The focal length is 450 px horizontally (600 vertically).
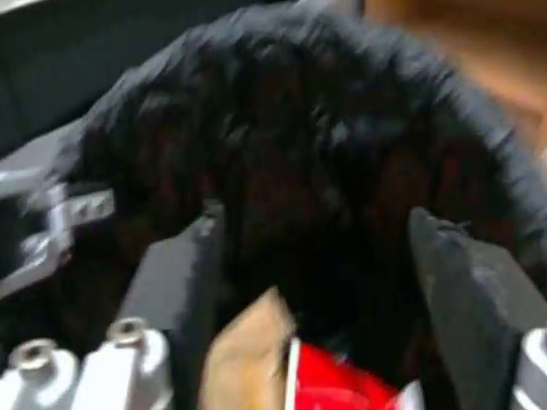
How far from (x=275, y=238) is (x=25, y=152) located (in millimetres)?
419

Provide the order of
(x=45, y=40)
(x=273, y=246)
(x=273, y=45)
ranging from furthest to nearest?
(x=45, y=40) → (x=273, y=246) → (x=273, y=45)

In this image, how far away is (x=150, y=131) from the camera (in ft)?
0.92

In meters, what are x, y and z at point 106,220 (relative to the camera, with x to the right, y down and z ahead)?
(-0.104, 0.008, 0.281)

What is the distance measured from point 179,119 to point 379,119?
0.401 ft

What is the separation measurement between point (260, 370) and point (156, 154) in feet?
0.52

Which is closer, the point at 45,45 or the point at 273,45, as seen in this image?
the point at 273,45

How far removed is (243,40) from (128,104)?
0.241ft

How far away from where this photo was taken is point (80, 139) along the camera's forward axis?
0.26 meters

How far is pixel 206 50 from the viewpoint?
272mm

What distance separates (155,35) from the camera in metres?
0.67

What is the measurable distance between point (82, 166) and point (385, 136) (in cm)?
18.1

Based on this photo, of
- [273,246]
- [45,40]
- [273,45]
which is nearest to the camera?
[273,45]

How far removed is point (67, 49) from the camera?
0.60 meters

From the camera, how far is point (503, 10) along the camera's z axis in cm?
105.0

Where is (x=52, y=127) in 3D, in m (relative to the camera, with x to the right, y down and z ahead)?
(-0.298, -0.078, 0.615)

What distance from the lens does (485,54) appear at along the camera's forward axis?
93.3 centimetres

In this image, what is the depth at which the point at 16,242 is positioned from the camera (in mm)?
210

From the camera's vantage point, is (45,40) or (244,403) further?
(45,40)

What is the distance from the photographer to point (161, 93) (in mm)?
273

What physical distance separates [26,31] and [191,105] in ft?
1.26

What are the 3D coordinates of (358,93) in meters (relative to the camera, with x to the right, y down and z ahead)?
(0.051, -0.049, 0.269)

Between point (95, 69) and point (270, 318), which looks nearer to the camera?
point (270, 318)
